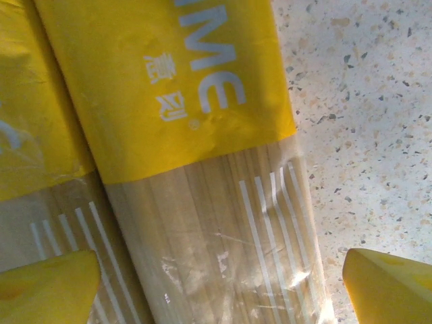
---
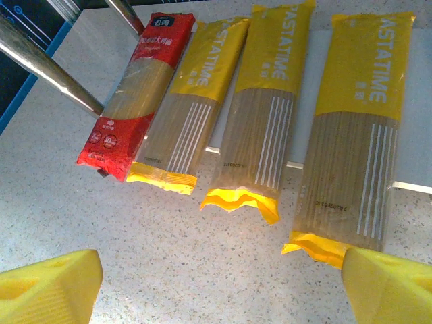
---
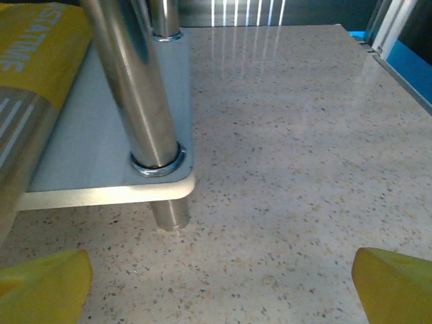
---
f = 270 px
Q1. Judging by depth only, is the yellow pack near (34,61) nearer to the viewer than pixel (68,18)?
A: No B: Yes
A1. B

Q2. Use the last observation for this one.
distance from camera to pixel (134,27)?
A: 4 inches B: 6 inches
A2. A

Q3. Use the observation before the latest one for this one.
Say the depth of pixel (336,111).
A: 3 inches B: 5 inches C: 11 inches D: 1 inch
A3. C

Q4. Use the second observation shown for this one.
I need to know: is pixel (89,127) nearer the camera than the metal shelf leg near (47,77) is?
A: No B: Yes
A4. A

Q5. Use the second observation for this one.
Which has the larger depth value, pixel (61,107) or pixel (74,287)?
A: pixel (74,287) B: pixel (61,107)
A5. B

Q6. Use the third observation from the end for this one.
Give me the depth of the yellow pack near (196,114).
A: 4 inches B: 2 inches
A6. A

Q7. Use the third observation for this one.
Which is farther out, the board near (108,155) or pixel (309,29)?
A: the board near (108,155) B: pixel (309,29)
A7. B

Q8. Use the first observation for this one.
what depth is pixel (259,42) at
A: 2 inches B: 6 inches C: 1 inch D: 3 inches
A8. D

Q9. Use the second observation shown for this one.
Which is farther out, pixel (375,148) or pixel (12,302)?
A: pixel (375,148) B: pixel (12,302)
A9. A

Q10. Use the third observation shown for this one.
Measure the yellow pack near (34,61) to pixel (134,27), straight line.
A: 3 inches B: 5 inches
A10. B

